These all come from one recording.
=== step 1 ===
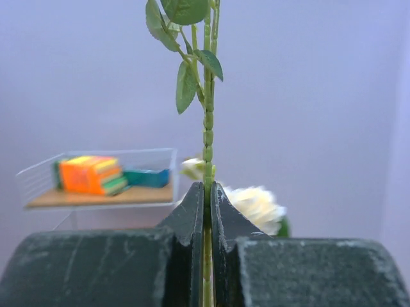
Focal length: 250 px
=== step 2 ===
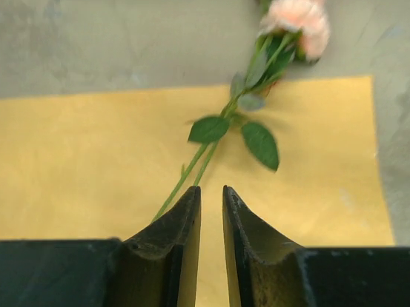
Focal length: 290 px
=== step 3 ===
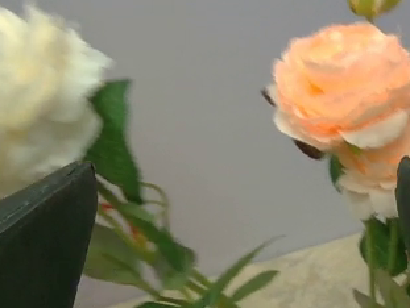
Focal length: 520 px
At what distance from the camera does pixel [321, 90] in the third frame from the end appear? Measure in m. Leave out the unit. 0.639
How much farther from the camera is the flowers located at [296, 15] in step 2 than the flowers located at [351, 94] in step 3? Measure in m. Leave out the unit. 0.068
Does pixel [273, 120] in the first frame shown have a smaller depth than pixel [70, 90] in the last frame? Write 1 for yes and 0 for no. 0
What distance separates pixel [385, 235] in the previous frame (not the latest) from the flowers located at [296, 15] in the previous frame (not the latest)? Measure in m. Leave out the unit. 0.248
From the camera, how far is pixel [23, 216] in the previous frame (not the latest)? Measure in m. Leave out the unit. 0.353
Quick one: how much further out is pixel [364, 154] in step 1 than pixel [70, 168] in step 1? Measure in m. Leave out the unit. 0.114
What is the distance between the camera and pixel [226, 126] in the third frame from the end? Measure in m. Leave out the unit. 0.683
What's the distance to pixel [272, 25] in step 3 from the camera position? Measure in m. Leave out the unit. 0.561
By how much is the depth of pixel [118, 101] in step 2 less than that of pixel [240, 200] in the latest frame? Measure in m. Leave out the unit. 0.326
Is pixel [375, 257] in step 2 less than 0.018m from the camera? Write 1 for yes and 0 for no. 0
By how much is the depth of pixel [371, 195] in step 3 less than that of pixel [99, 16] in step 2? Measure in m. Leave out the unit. 0.138
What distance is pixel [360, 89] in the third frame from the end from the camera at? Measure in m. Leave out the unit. 0.626
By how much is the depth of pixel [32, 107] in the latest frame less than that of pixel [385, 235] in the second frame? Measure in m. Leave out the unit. 0.130
